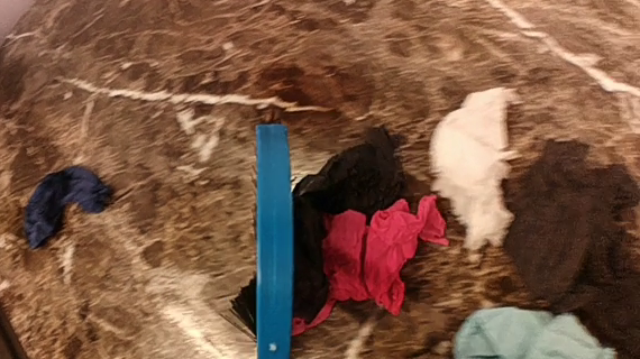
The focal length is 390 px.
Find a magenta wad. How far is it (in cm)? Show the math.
Location: (382, 257)
Endpoints: (355, 211), (374, 300)
Size in pixels = sqrt((374 - 355)^2 + (300 - 211)^2) = 91 px
True size ≈ 3.6 cm
Depth = focal length * true size / size in pixels = 390 * 3.6 / 91 = 15.4 cm
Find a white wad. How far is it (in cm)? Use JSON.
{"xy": [472, 160], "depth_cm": 13.4}
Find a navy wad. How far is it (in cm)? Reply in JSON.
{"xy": [65, 200], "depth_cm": 23.3}
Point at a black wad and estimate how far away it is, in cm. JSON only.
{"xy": [354, 177], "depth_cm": 15.5}
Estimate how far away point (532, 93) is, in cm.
14.7
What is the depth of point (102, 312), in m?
0.21
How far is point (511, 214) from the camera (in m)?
0.13
